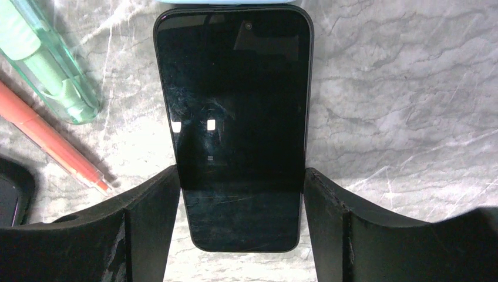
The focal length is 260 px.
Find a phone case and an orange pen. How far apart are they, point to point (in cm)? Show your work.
Phone case: at (16, 177), depth ~ 14.6 cm
Orange pen: at (17, 113), depth ~ 12.9 cm
Offset across the image ~ 3.9 cm
Depth offset = 14.6 - 12.9 = 1.7 cm
Total distance = sqrt(offset across the image**2 + depth offset**2) = sqrt(3.9**2 + 1.7**2) = 4.3 cm
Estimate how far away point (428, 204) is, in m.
0.161
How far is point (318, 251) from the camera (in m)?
0.116
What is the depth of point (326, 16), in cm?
11.6
